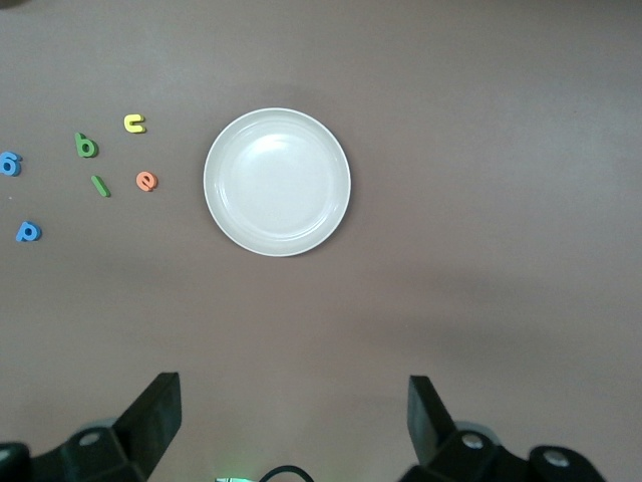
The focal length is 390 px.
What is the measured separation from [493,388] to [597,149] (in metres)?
0.38

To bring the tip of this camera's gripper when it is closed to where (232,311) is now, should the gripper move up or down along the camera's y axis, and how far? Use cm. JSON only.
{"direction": "down", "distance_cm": 4.5}

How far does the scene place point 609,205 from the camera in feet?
1.78

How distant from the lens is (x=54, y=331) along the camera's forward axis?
60.6cm

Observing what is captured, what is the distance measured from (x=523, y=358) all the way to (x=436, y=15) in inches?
19.97

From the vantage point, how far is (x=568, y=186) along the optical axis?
53.8cm

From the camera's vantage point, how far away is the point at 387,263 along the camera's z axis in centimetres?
56.7

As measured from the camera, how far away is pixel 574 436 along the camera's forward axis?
0.61 meters

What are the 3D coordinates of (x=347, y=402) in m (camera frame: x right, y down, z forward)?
(0.038, 0.253, 0.615)

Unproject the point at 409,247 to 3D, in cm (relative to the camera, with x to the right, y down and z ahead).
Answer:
(12.5, 0.7, 56.2)

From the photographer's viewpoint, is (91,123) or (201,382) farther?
(201,382)

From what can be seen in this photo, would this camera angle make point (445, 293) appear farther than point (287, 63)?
Yes

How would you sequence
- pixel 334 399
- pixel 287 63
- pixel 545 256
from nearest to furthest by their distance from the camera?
pixel 287 63
pixel 545 256
pixel 334 399

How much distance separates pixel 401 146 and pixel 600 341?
425 mm

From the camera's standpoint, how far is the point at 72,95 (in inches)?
20.87

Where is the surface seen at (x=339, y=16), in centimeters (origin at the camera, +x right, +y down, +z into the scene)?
(2.1, -29.4, 50.1)

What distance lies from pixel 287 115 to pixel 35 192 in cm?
38.6

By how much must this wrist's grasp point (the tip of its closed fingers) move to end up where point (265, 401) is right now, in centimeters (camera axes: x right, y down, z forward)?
(-8.2, 19.4, 45.5)

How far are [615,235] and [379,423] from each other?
1.476 ft

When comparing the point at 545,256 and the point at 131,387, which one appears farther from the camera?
the point at 131,387

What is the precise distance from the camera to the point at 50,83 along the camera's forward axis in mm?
528

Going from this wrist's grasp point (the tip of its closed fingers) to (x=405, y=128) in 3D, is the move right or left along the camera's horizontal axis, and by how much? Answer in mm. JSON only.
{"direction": "right", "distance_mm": 123}

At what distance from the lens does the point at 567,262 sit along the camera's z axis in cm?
56.0

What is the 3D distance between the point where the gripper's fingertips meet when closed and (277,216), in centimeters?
40.4

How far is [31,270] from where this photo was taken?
1.921 ft

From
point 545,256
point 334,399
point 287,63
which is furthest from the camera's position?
point 334,399

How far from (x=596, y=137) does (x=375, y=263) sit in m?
0.35
